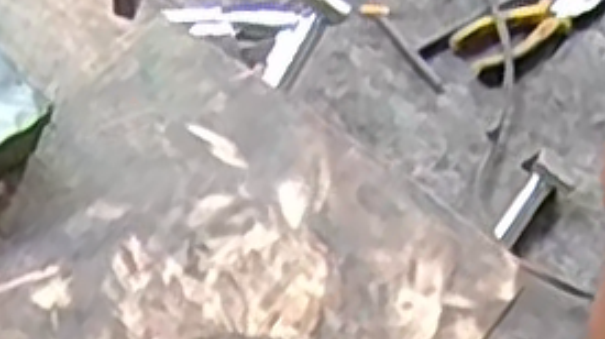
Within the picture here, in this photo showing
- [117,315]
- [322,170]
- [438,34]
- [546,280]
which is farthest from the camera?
[438,34]

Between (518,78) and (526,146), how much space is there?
74 millimetres

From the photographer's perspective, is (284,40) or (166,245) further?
(284,40)

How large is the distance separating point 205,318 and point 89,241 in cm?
5.9

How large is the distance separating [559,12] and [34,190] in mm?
781

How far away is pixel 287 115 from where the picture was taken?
0.563 metres

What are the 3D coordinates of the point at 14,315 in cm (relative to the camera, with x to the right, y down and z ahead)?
(-11.5, 5.8, 49.5)

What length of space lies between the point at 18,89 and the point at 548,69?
746mm

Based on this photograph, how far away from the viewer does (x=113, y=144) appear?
54.4 cm

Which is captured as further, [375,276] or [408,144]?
[408,144]

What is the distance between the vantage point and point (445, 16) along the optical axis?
3.946 feet

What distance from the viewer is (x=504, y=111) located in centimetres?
112.4

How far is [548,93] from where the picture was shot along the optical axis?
3.787 feet

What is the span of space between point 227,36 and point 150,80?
45.4 centimetres

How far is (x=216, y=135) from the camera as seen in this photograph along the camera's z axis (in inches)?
21.80

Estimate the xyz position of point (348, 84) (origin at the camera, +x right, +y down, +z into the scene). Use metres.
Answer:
(0.042, -0.077, 1.132)

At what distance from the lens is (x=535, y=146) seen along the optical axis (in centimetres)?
111.4

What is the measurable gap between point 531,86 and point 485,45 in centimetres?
5.7

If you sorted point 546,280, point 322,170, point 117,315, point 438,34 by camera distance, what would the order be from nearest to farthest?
point 117,315, point 322,170, point 546,280, point 438,34

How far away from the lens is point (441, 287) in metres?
0.527

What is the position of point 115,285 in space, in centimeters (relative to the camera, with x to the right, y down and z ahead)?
(-7.6, 4.7, 50.7)

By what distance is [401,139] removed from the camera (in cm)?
110.5
